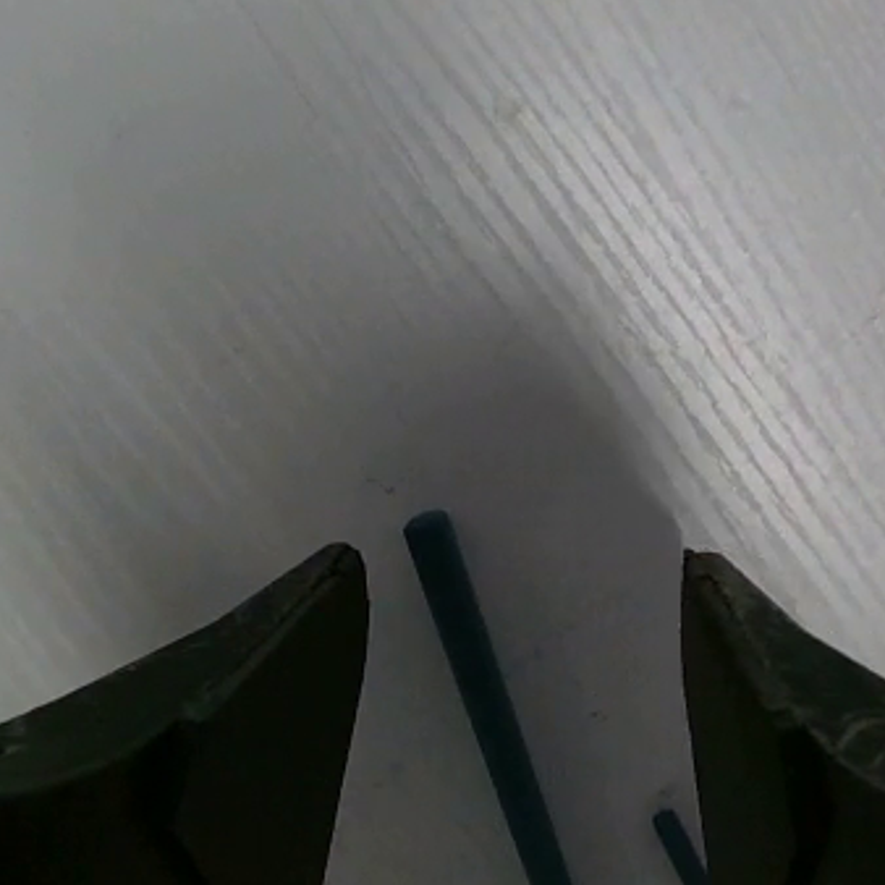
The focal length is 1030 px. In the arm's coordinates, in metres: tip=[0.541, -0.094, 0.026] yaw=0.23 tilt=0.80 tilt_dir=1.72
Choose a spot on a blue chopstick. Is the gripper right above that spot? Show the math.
Blue chopstick: at (488, 708)
Spot straight below the gripper: (516, 556)
Offset right in the image ≈ -0.005 m
Offset up in the image ≈ -0.025 m
Image right, in the arm's axes = (cos(yaw), sin(yaw)) = (cos(0.23), sin(0.23)) = (0.974, 0.228)
Image up, in the arm's axes = (-sin(yaw), cos(yaw)) = (-0.228, 0.974)
Move = offset right × image right + offset up × image up = -0.005 × (0.974, 0.228) + (-0.025) × (-0.228, 0.974) = (0.001, -0.025) m
New position = tip + move = (0.541, -0.094) + (0.001, -0.025) = (0.542, -0.119) m
Distance to move = √(0.001² + (-0.025)²) = 0.025 m
Lined up (within 0.02 m)? 0.025 ≥ 0.02, so no
